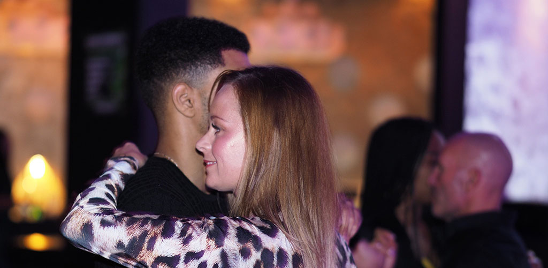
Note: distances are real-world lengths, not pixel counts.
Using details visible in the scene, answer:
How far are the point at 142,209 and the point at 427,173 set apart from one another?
1749 mm

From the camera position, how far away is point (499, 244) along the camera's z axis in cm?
235

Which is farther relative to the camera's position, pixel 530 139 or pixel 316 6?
pixel 316 6

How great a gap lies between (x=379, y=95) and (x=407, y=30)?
0.75 meters

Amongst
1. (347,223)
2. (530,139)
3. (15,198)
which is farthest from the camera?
(15,198)

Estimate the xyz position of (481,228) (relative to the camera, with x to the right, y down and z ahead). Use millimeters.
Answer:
(911, 415, 2490)

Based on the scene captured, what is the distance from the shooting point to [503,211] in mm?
2525

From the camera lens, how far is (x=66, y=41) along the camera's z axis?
6723 millimetres

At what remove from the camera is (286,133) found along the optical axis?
4.60 ft

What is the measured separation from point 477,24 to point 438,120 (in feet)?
2.59

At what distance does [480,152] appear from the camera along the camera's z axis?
8.78 ft

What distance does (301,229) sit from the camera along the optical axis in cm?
138

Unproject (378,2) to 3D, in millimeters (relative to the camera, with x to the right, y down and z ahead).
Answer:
(1148, -1448, 6246)

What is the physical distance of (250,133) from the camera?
1391mm

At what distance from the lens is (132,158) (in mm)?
1735

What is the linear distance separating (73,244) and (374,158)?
1.65m

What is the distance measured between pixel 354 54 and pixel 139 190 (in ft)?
16.4

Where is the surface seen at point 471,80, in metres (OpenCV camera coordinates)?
(1.52, -0.41, 4.36)

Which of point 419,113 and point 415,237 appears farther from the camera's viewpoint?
point 419,113

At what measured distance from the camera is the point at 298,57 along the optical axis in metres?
6.30

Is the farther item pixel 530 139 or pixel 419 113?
pixel 419 113

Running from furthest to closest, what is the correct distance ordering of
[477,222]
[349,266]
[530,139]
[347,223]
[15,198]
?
[15,198], [530,139], [477,222], [347,223], [349,266]

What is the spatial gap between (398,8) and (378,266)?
4.48 m
